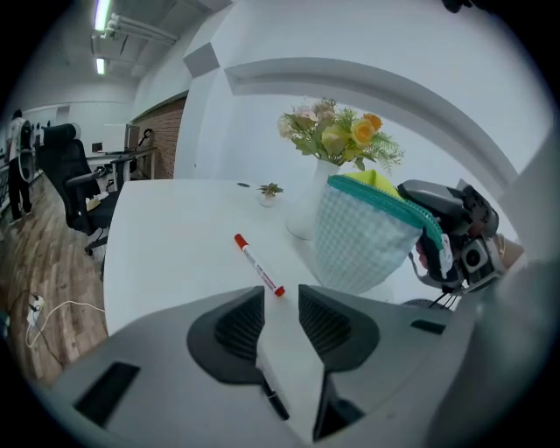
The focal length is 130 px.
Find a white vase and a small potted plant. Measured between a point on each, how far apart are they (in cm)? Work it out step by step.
White vase: at (300, 221), depth: about 32.7 cm
Small potted plant: at (269, 190), depth: about 45.1 cm
Gap in the image plane: about 14.4 cm
Depth gap = 45.1 - 32.7 = 12.4 cm
Total distance = sqrt(gap in the image plane^2 + depth gap^2) = sqrt(14.4^2 + 12.4^2) = 19.0 cm
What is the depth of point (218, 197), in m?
0.425
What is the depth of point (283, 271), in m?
0.225
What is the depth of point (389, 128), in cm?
43.6
